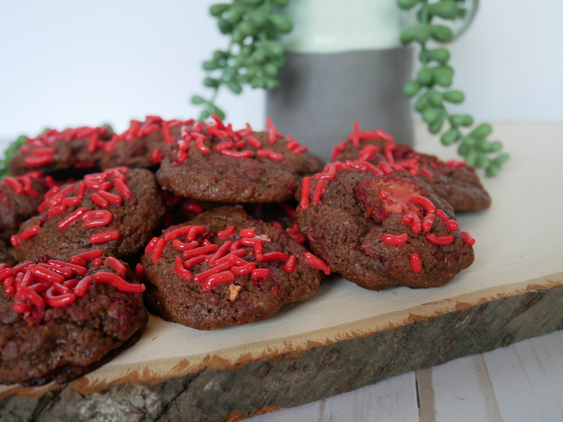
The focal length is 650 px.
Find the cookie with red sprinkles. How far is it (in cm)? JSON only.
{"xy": [225, 270], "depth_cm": 21.6}
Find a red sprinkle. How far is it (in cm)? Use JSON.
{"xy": [118, 283], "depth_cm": 20.9}
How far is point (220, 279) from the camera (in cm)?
21.1
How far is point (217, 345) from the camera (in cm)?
20.1
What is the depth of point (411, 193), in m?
0.24
